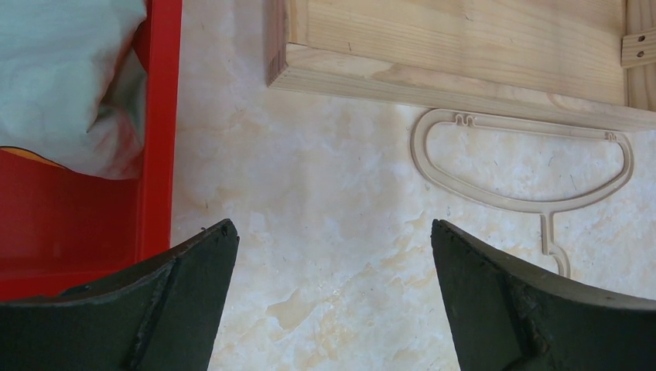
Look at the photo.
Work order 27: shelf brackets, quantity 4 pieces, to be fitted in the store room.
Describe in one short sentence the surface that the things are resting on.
They are on a pale, marbled surface with beige patches.
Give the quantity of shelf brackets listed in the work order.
4 pieces
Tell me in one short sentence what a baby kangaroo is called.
A baby kangaroo is called a joey.
The pale cloth located at column 62, row 76 within 90 mm of the fingers' ends? Answer yes or no.
no
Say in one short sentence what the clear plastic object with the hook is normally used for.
It is normally used for hanging up clothes.
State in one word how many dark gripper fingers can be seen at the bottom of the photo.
Two
